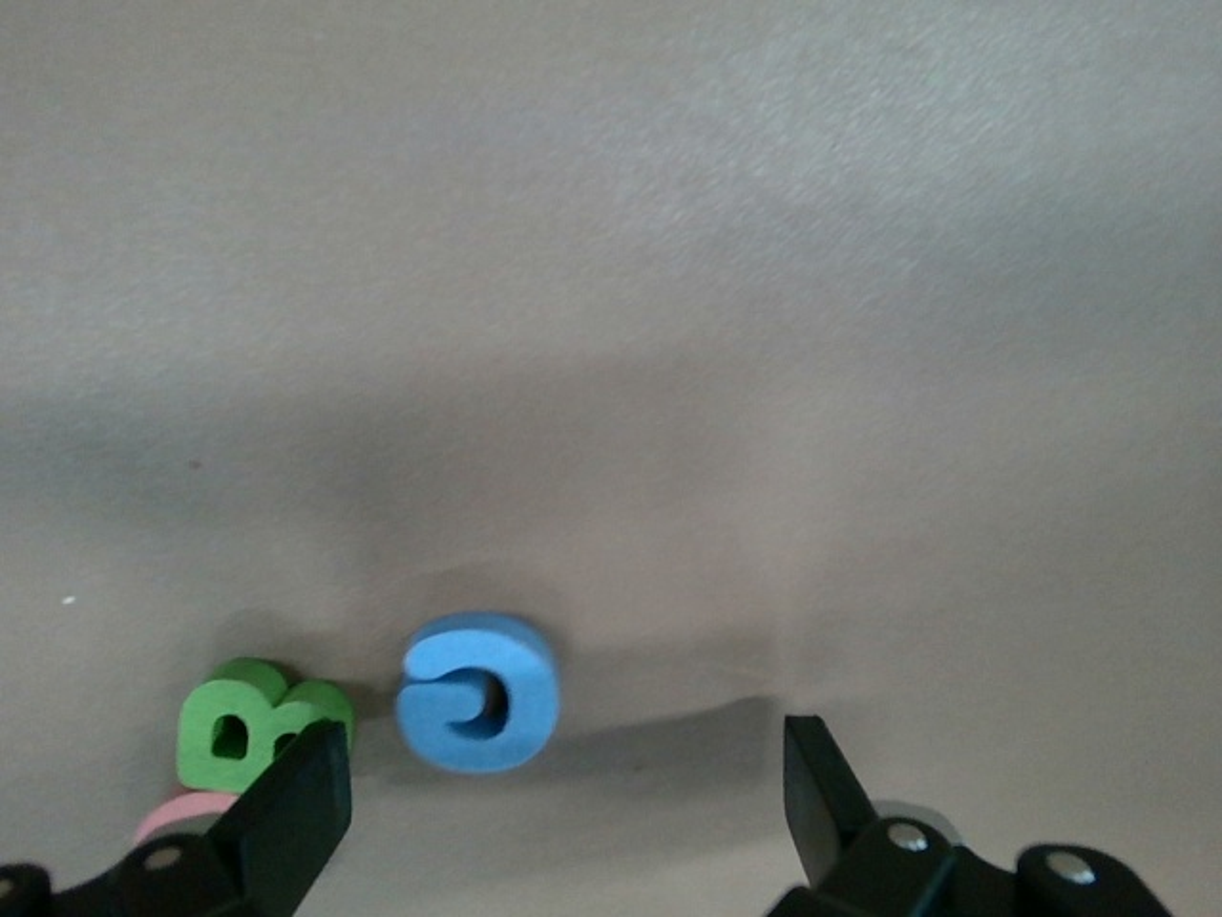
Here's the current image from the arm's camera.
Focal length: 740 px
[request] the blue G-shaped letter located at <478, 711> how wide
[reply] 3.1 cm
